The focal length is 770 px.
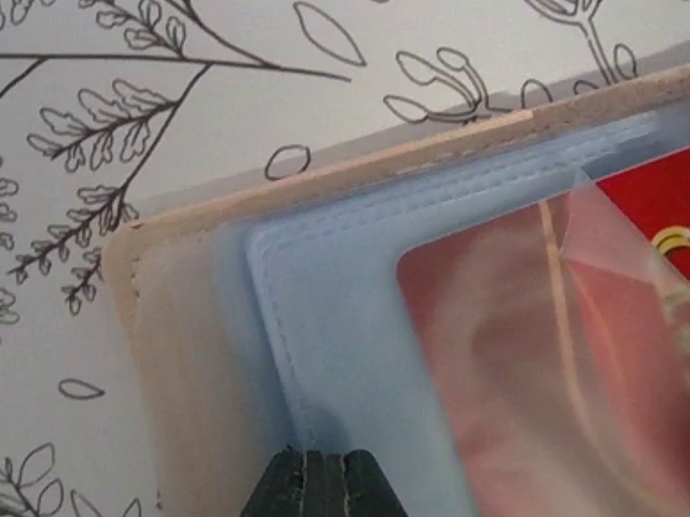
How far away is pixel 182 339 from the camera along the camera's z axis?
10.1cm

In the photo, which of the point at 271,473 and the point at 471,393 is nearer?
the point at 271,473

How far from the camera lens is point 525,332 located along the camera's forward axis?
10.4 centimetres

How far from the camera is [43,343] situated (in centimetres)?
9.8

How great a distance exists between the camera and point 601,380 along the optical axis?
104 millimetres

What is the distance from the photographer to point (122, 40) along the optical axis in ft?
0.306

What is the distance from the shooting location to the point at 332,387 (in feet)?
0.341

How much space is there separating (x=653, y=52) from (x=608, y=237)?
0.027 m

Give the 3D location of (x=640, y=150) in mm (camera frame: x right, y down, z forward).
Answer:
(40, -15, 106)

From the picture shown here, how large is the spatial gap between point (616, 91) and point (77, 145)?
0.235ft

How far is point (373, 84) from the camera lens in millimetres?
100

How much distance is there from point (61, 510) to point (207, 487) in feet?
0.063

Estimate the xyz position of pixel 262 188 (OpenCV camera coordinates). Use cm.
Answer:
(-1.1, -0.9, 9.9)

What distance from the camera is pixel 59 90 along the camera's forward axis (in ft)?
0.305

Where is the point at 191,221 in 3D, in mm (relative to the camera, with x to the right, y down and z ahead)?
(-20, -5, 98)

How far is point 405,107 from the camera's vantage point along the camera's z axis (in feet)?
0.331

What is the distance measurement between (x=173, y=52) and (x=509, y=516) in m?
0.077

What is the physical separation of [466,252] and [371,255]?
1.3 cm

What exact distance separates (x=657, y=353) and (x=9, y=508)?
8.7 centimetres
